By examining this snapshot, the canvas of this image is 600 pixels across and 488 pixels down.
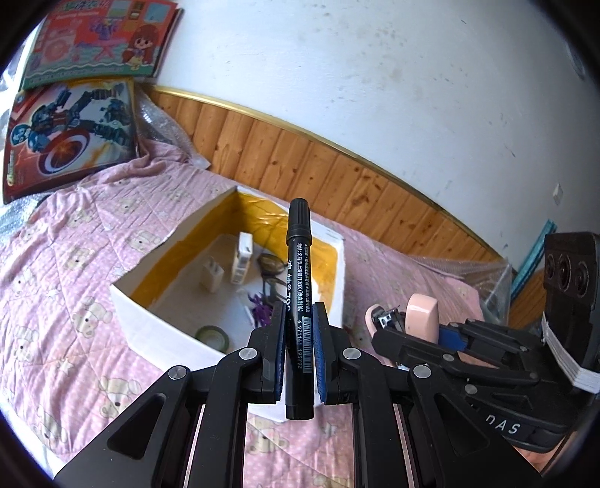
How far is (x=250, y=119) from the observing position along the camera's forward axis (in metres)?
0.607

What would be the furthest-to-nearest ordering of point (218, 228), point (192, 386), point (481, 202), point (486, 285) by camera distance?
1. point (486, 285)
2. point (481, 202)
3. point (218, 228)
4. point (192, 386)

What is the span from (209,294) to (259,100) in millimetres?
564

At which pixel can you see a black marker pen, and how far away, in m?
(297,263), 0.131 m

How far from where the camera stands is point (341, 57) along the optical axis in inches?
19.10

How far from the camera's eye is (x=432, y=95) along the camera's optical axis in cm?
50.6

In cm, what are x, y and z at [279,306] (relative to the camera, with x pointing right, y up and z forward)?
(-0.8, -2.9, 11.4)

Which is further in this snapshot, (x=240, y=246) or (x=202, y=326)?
(x=240, y=246)

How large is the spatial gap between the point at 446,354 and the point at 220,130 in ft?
2.466

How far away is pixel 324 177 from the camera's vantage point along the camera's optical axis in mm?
693

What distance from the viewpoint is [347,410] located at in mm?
273

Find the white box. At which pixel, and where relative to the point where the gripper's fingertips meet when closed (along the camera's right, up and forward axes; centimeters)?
(149,319), offset (-12.3, -2.4, 2.9)

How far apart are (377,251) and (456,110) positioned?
1.840 ft

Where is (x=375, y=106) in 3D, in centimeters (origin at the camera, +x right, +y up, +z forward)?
(23.2, 42.0, 55.8)

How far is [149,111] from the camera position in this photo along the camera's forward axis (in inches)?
20.32

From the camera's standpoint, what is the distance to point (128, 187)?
44.0 cm

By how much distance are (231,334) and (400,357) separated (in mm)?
256

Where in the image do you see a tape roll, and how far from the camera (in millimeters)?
[212,335], 287 millimeters

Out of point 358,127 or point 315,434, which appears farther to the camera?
point 358,127

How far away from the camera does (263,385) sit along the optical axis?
0.068 metres
